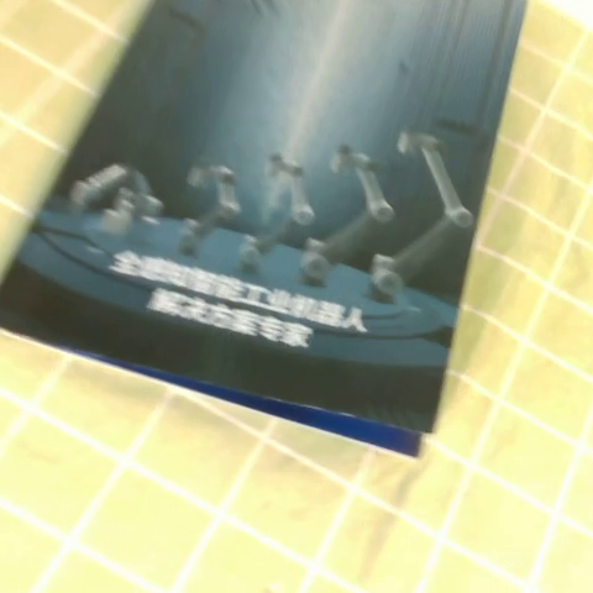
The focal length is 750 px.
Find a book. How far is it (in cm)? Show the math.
Position in the image: (251, 235)
Opposite edges: (75, 141), (475, 229)
Size in pixels = sqrt((475 - 75)^2 + (229 - 141)^2) = 410 px
True size ≈ 21.8 cm
Depth = focal length * true size / size in pixels = 750 * 21.8 / 410 = 39.9 cm
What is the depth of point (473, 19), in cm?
49.5
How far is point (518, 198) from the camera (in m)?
0.466
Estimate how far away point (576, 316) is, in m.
0.441
